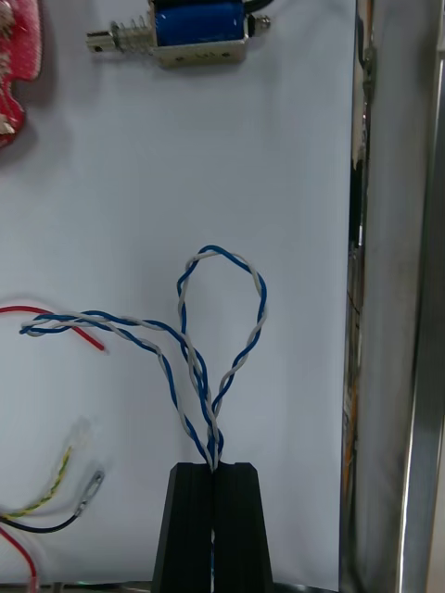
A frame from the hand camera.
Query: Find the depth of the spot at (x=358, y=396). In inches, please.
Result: 5.8 inches
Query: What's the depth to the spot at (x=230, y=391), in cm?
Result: 15.2 centimeters
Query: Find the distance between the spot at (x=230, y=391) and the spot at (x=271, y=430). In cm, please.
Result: 2.5 centimeters
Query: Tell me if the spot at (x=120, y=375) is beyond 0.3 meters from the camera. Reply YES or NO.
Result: NO
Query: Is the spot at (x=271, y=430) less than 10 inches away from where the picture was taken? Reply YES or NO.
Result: YES
